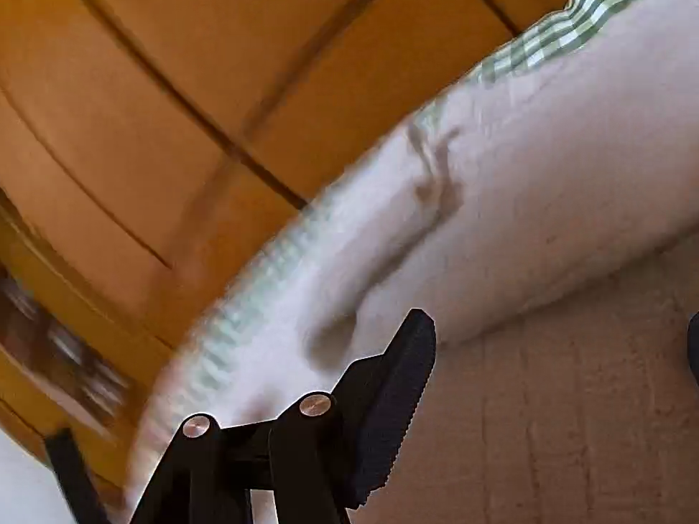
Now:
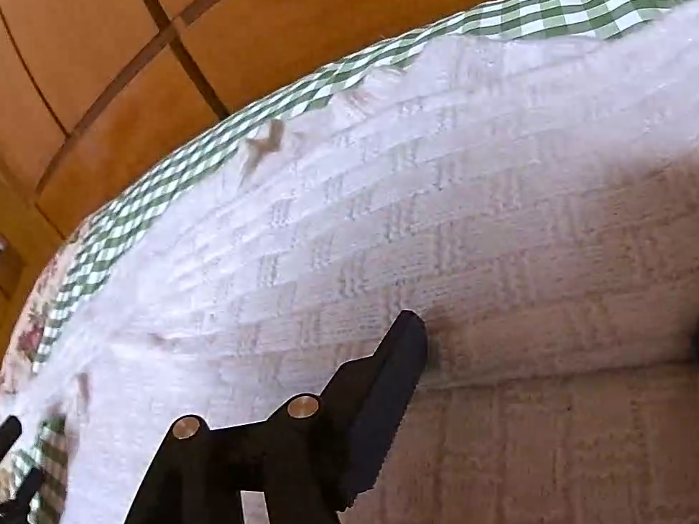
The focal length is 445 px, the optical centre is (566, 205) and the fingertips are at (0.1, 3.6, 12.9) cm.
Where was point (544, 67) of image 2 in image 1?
[542, 90]
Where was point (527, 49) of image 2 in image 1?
[526, 80]
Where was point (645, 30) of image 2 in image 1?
[620, 29]
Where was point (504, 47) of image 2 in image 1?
[508, 83]
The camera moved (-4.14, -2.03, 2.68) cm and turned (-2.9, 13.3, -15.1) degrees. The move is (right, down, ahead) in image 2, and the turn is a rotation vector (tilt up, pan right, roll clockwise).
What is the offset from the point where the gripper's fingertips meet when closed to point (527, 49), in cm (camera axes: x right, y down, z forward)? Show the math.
In image 1: (526, 80)
Lens distortion: small
Corrected for the turn = (526, 80) rotated by (2.9, -13.3, 15.1) degrees = (457, 29)
Shift in x = 457 − 527 = -70 px
Pixels from centre = 457 − 566 = -109 px
Depth = (focal length × move right − pixels from centre × move ahead) ÷ shift = (445 × (-4.14) − (-109) × 2.68) ÷ (-70) = (-1842.3 − (-292.12)) ÷ (-70) = -1550.18 ÷ (-70) = 22.1 cm
Right of the camera ≈ -2.0 cm
Down from the camera ≈ -8.1 cm
From the fingertips = (right, down, depth) − fingertips = (-2.0, -8.1, 22.1) − (0.1, 3.6, 12.9) = (-2.1, -11.7, 9.2) cm
Would closing now pinch that exact spot? no
